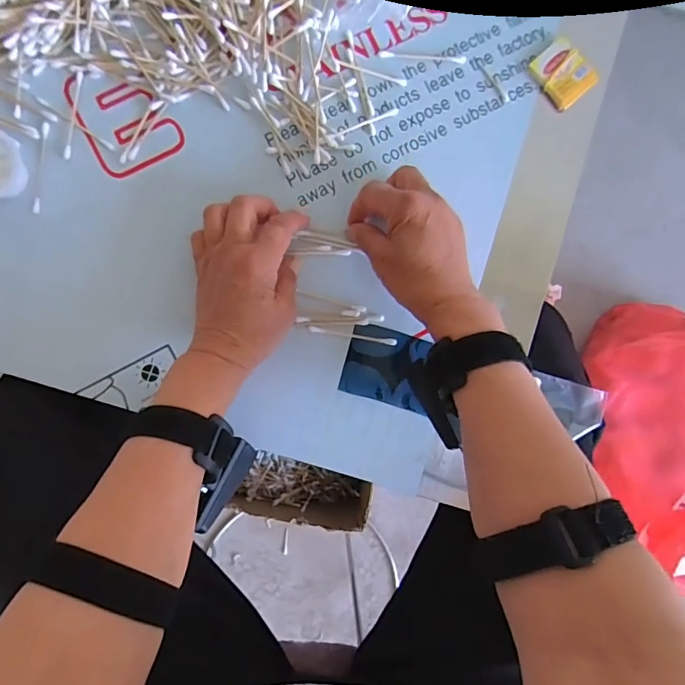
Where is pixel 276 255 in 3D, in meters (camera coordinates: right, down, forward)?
(-0.048, -0.063, 0.343)

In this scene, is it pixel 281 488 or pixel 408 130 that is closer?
pixel 408 130

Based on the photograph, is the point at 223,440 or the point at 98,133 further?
the point at 98,133

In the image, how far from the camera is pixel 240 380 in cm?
33.8

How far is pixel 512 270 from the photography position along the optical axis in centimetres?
40.7

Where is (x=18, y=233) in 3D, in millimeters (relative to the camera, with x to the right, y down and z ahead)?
(-259, -87, 381)

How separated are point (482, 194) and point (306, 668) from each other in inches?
16.95

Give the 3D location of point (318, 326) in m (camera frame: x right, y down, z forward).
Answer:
(-0.019, -0.013, 0.394)

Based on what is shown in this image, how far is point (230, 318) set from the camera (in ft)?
1.08

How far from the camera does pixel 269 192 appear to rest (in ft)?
1.30

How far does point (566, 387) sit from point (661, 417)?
0.42 meters

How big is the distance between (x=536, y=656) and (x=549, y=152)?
36.9 centimetres

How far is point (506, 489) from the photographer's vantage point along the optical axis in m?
0.26

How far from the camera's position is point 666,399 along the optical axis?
2.295 ft

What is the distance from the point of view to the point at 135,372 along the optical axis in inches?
15.12

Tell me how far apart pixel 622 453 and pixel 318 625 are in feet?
1.88

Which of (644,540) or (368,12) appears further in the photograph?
(644,540)

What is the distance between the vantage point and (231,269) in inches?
13.03

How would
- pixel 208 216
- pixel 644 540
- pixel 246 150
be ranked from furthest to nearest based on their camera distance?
1. pixel 644 540
2. pixel 246 150
3. pixel 208 216

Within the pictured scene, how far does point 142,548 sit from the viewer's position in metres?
0.27

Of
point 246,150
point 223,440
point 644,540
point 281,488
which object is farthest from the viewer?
point 281,488

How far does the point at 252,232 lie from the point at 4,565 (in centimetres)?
30.7

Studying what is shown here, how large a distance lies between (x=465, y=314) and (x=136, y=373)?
26.1 centimetres
